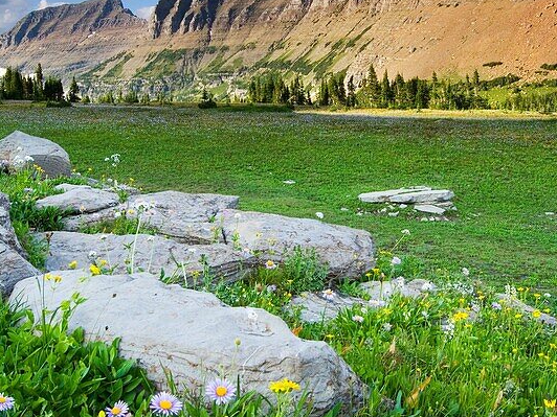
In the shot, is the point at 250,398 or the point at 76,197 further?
the point at 76,197

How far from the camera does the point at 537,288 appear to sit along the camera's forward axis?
35.5ft

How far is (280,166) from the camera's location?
2710 centimetres

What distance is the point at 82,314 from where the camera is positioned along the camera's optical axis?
5142 millimetres

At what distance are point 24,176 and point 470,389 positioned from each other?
1280cm

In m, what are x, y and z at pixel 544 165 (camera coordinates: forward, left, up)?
(28.33, -13.42, 2.20)

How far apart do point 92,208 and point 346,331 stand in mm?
7224

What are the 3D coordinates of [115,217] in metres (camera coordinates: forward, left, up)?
(11.29, 3.19, -0.16)

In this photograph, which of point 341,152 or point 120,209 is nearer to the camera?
point 120,209

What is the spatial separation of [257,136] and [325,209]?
25146 millimetres

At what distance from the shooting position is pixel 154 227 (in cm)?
1087

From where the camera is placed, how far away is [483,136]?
1766 inches

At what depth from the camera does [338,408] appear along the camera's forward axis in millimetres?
3916

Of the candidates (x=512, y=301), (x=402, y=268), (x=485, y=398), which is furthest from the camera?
(x=402, y=268)

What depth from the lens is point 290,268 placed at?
9.29m

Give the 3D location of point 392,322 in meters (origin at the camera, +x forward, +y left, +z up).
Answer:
(6.88, -1.35, -1.33)

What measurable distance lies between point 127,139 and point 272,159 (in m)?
12.8

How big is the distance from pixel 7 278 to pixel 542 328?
632 centimetres

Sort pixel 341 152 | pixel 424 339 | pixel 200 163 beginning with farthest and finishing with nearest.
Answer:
pixel 341 152 → pixel 200 163 → pixel 424 339

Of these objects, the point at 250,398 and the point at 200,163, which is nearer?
the point at 250,398

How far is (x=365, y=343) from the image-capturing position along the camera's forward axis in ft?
19.1

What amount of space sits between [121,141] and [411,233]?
84.0 ft

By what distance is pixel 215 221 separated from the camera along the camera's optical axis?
1164 cm
